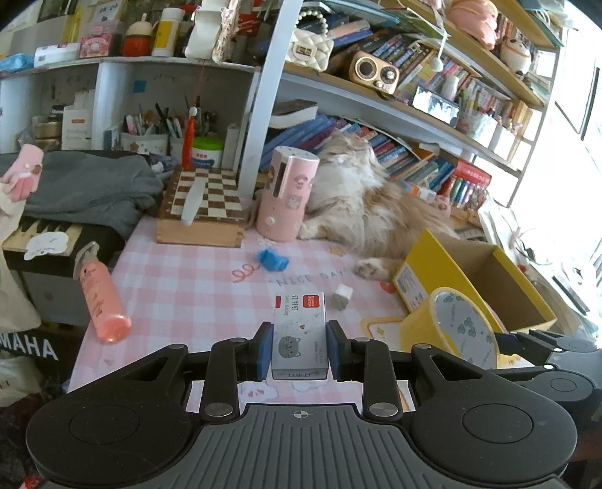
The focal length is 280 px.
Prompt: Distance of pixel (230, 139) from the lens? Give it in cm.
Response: 61.9 centimetres.

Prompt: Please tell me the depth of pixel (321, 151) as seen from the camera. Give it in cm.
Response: 59.7 centimetres.

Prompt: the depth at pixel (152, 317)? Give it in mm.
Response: 298 millimetres.

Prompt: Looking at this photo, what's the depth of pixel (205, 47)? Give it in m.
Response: 0.392 metres.

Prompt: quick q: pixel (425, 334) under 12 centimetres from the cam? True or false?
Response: False.

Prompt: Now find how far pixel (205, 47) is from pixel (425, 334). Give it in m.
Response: 0.564 metres.

